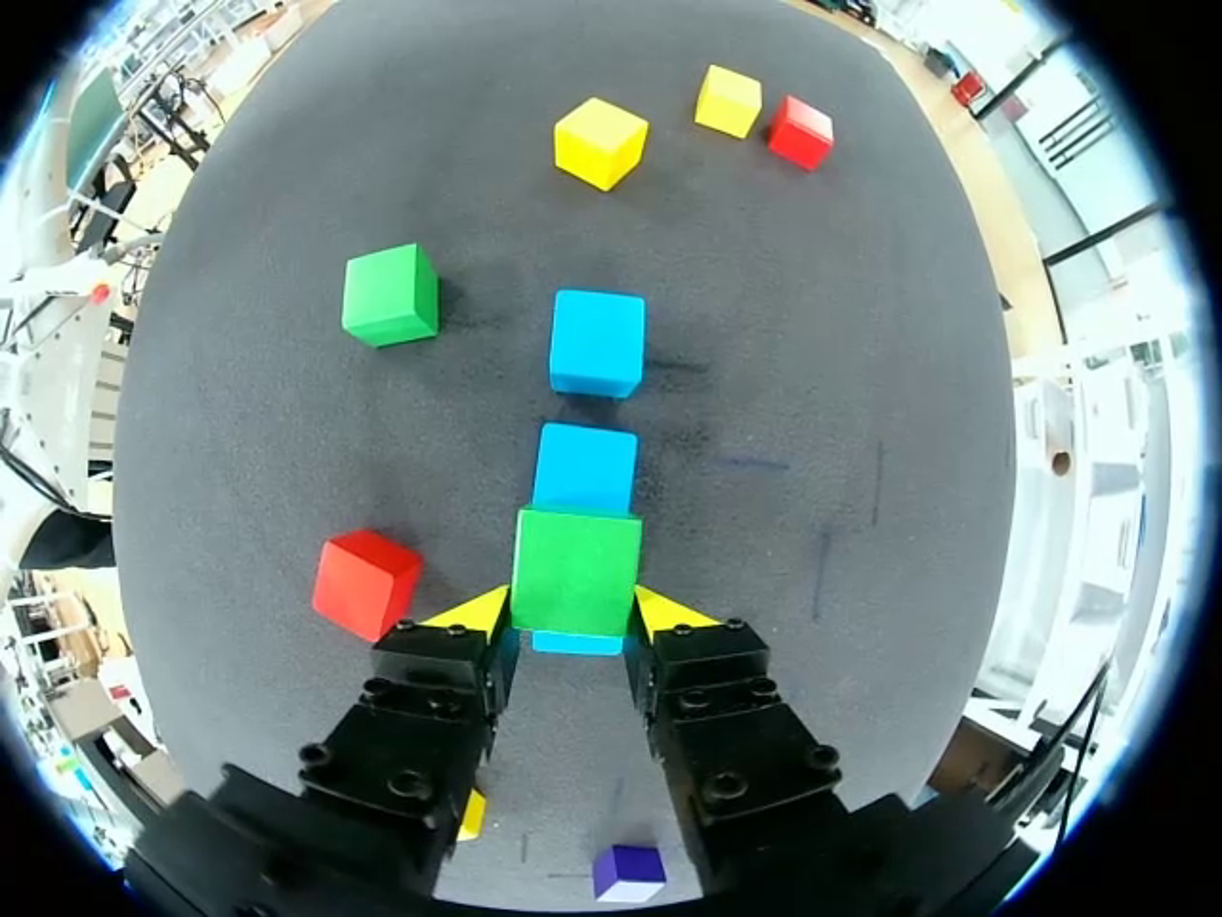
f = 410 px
- Would you say the yellow cube located at column 600, row 138 is closer to the viewer than the green cube located at column 575, row 558, or farther from the viewer?
- farther
- To get the red cube located at column 367, row 572 over to the green cube located at column 575, row 558, would it have to go right or left in the image?
- right
- Taking the blue cube located at column 596, row 325 as the reference point, is the red cube located at column 367, row 572 to the right or to the left in the picture?
- left
- When the red cube located at column 367, row 572 is moved to the yellow cube located at column 600, row 138, does it go right or left in the photo?
- right
- Does the green cube located at column 575, row 558 measure narrower than 4 cm? Yes or no?
- yes
- In comparison to the green cube located at column 575, row 558, how is the blue cube located at column 596, row 325 placed relative to the camera: closer or farther?
- farther
